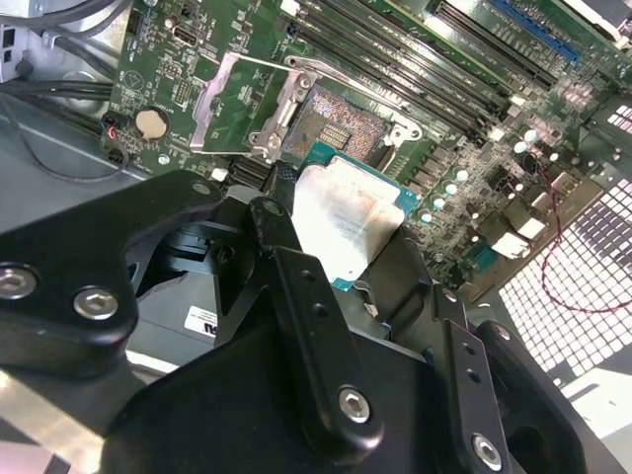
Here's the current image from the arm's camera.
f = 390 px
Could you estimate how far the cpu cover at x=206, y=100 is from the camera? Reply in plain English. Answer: The cpu cover at x=206, y=100 sits 25.6 centimetres from the camera.
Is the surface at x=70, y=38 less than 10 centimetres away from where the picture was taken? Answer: no
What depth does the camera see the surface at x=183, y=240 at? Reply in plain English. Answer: The z-distance from the camera to the surface at x=183, y=240 is 10.1 centimetres.
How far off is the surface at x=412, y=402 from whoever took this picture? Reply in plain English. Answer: From where the picture was taken, the surface at x=412, y=402 is about 7.8 centimetres away.
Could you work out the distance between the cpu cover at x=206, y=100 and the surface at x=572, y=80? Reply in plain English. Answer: The cpu cover at x=206, y=100 and the surface at x=572, y=80 are 23.4 centimetres apart.
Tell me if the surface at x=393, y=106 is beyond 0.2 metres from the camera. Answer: yes
